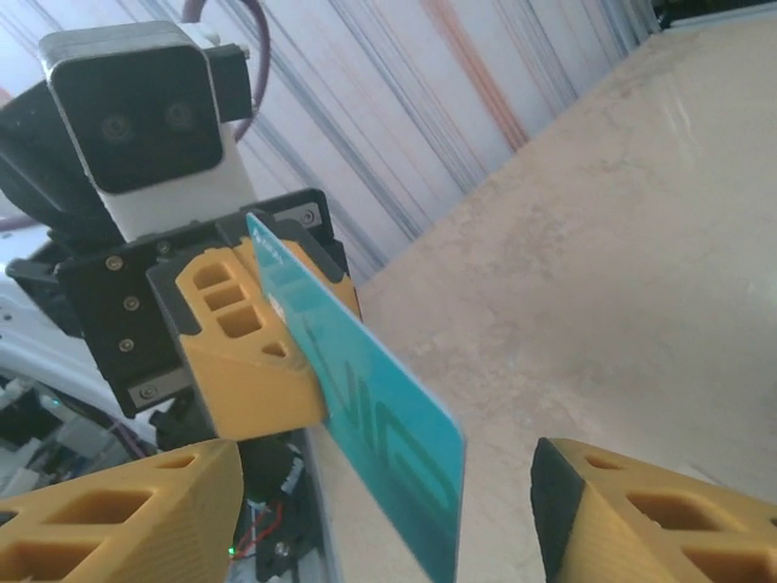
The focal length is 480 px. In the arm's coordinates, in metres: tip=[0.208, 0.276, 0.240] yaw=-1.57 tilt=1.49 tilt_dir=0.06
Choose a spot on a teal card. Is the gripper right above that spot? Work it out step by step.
Teal card: at (401, 440)
Where the gripper would land: (389, 461)
Error right in the picture ≈ 0.009 m
Error up in the picture ≈ -0.005 m (measured parallel to the ground, though from here the point appears above the landing spot)
Picture right, in the arm's axes = (cos(yaw), sin(yaw)) = (cos(-1.57), sin(-1.57)) = (0.001, -1.000)
Picture up, in the arm's axes = (-sin(yaw), cos(yaw)) = (1.000, 0.001)
Move = error right · picture right + error up · picture up = 0.009 · (0.001, -1.000) + (-0.005) · (1.000, 0.001) = (-0.005, -0.009) m
Target = tip + move = (0.208, 0.276) + (-0.005, -0.009) = (0.203, 0.267) m
Length of the move = √((-0.005)² + (-0.009)²) = 0.010 m
Lined up (within 0.02 m)? 0.010 < 0.02, so yes
